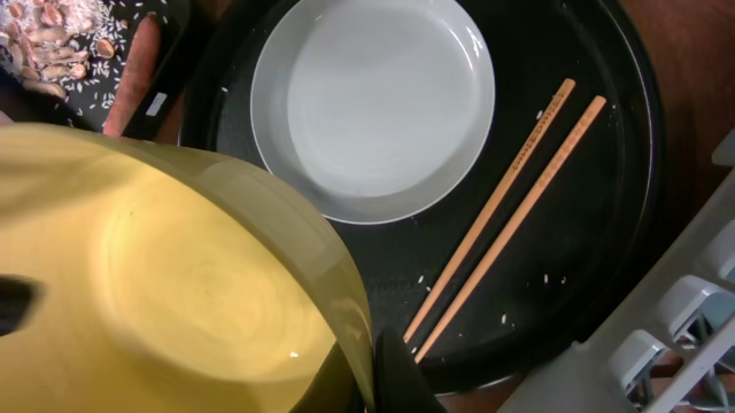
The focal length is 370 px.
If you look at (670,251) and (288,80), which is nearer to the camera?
(670,251)

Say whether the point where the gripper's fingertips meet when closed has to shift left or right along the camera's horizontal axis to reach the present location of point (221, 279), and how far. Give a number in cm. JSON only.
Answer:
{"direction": "left", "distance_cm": 4.3}

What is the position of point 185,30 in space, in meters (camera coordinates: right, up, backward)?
(-0.150, 0.147, -0.310)

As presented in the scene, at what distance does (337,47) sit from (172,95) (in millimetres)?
155

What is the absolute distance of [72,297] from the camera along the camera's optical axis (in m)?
0.112

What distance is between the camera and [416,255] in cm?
29.5

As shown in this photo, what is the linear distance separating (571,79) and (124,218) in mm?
285

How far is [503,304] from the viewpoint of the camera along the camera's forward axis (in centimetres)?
28.1

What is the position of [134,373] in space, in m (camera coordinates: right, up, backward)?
(-0.074, -0.055, -0.120)

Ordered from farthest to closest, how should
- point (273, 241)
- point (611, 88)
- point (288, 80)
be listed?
point (288, 80) → point (611, 88) → point (273, 241)

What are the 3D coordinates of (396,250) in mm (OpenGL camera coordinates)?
(26, -36, -298)

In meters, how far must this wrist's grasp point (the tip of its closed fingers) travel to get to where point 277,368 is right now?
0.039

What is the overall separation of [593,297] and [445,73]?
0.193 m

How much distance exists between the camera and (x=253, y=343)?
0.381 ft

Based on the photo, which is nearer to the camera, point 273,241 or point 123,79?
point 273,241

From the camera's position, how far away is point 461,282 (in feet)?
0.939

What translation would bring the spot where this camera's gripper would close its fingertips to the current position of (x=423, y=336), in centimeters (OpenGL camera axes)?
(4.7, -6.9, -19.9)

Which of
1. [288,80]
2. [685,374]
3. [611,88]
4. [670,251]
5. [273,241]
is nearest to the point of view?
[273,241]

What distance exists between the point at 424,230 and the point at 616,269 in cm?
13.4

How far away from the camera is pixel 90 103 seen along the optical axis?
0.359 m

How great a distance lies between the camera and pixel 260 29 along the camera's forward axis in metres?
0.318

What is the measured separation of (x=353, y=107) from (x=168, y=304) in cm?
22.1

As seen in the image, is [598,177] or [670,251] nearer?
[670,251]

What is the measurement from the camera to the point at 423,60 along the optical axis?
0.287 metres

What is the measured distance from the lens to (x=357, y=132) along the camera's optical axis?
0.301 meters

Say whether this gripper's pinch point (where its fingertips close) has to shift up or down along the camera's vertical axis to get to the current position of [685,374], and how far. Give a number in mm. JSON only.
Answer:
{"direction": "down", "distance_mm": 44}

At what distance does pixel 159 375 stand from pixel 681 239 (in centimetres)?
28.6
